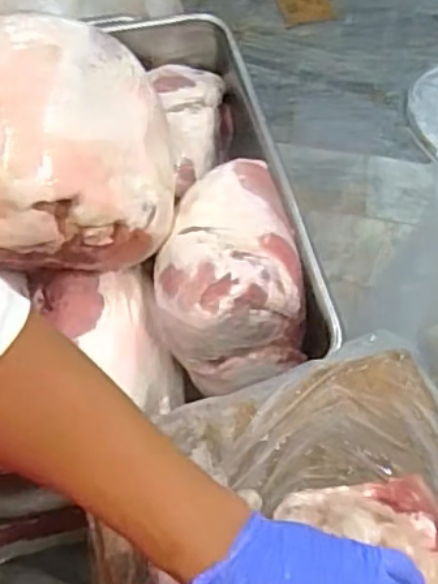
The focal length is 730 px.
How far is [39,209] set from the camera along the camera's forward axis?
83.6cm

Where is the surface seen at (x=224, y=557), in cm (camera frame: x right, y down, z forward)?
(0.4, 15.7, 43.6)

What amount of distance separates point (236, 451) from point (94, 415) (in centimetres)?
33.2

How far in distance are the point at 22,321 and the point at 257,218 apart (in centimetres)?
52.8

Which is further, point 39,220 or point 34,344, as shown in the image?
point 39,220

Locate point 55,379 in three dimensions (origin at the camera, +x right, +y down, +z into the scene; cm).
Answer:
(-9.1, 4.9, 41.0)

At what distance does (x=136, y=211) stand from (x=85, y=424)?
501mm

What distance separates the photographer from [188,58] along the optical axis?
1.216m

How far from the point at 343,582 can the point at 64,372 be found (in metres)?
0.208

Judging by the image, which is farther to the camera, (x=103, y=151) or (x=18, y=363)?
(x=103, y=151)

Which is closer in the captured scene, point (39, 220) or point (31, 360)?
point (31, 360)

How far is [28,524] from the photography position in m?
1.007

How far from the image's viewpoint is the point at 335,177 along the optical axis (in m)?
1.835

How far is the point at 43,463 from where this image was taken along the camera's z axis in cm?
42.0

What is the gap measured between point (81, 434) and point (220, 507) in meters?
0.098

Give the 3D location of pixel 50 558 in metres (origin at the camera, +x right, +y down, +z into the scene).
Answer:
(-0.316, 0.498, 1.382)

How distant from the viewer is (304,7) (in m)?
2.101

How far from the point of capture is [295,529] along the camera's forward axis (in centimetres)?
48.0

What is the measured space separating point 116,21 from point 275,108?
830mm

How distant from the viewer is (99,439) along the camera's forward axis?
424 mm

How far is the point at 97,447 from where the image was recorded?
42.3cm
